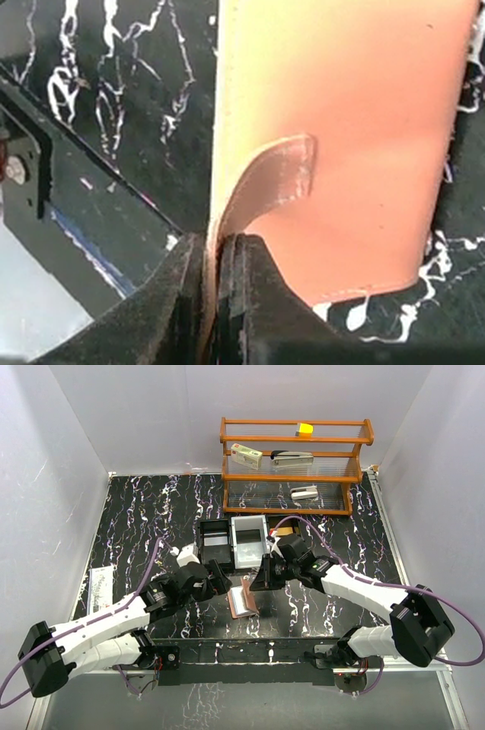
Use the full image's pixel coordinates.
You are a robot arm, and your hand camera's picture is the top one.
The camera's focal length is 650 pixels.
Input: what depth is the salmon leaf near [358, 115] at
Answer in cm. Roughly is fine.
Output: 17
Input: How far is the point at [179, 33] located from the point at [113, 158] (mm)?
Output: 97
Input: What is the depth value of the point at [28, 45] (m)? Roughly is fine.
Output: 0.38
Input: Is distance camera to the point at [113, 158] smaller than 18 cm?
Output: no
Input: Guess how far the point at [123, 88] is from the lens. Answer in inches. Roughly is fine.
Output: 13
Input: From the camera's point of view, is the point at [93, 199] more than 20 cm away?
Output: yes
